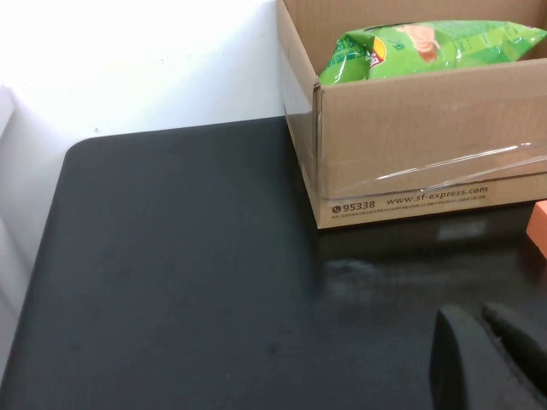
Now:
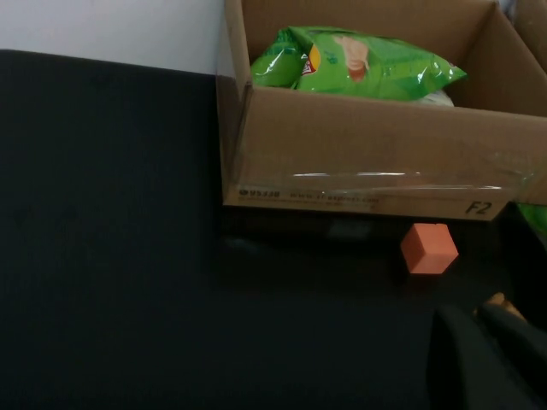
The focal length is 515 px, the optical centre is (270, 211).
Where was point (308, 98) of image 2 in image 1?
[382, 84]
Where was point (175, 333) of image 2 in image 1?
[295, 363]
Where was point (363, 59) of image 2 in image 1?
[432, 40]
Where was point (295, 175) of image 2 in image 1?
[386, 176]
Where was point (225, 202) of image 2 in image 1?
[319, 226]
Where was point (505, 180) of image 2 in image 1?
out of view
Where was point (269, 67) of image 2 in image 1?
[336, 78]
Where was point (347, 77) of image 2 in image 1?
[419, 59]
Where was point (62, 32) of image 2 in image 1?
[137, 109]
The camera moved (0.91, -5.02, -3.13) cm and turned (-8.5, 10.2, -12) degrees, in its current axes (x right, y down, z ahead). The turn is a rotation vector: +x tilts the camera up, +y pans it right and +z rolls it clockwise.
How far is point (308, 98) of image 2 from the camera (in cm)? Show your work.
In image 1: (382, 84)
Lens distortion: small
Without the rotation = (382, 84) rotated by (8.5, -10.2, 12) degrees = (324, 22)
Shift in y = 22 - 98 = -76 px
Pixels from centre = 22 - 211 = -189 px
Depth = (focal length * move down - pixels from centre * move ahead) / shift = (515 * (-5.02) - (-189) * (-3.13)) / (-76) = (-2585.3 - 591.57) / (-76) = -3176.87 / (-76) = 41.8 cm
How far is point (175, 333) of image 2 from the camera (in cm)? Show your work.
In image 1: (295, 363)
Lens distortion: small
Without the rotation = (295, 363) rotated by (8.5, -10.2, 12) degrees = (180, 277)
Shift in y = 277 - 333 = -56 px
Pixels from centre = 277 - 211 = 66 px
Depth = (focal length * move down - pixels from centre * move ahead) / shift = (515 * (-5.02) - 66 * (-3.13)) / (-56) = (-2585.3 - (-206.58)) / (-56) = -2378.72 / (-56) = 42.5 cm
